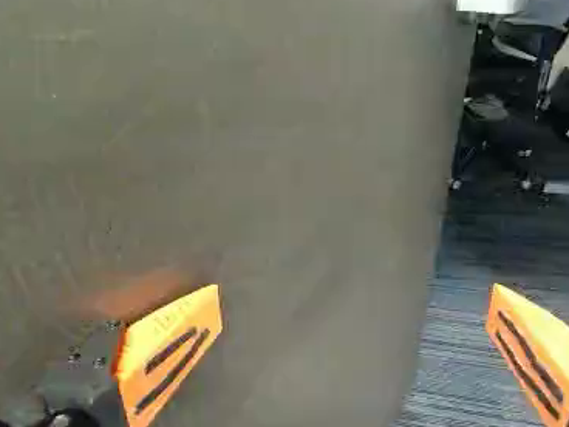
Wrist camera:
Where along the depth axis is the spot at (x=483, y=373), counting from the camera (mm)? approx. 1005 mm
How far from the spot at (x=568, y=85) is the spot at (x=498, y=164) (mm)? approx. 950 mm
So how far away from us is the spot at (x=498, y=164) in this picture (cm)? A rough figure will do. approx. 188 cm
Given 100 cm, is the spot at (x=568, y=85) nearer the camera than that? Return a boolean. false
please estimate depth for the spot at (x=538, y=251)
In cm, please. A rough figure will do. approx. 134 cm
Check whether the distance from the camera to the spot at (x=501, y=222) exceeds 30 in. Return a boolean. true
